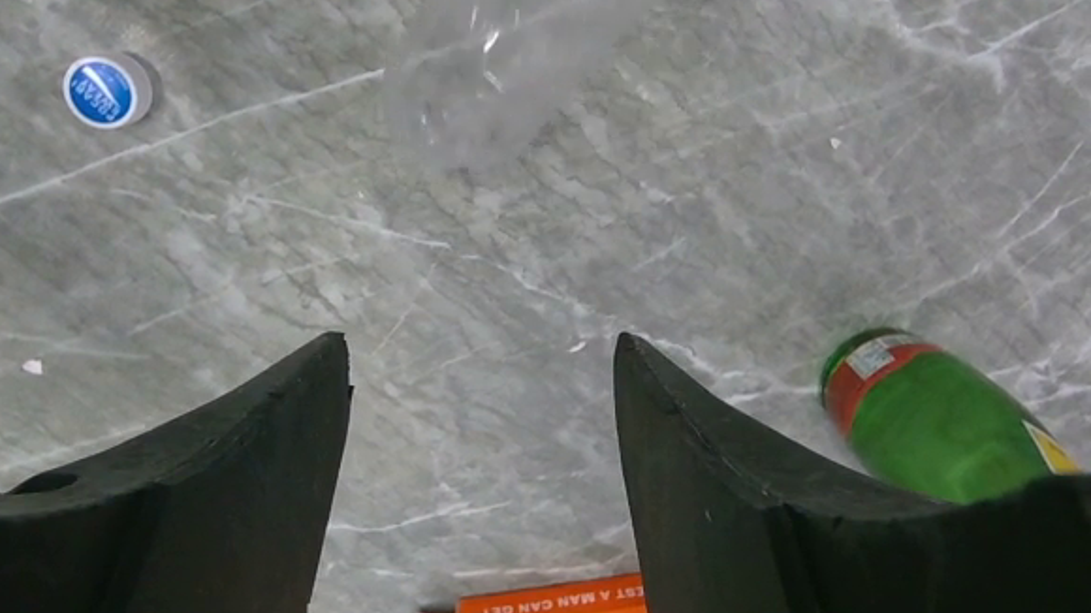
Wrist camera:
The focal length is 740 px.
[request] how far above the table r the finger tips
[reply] Around 19.2 centimeters.
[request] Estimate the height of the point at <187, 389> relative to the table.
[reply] Around 0.0 centimeters.
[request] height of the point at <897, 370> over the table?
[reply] Around 4.3 centimeters.
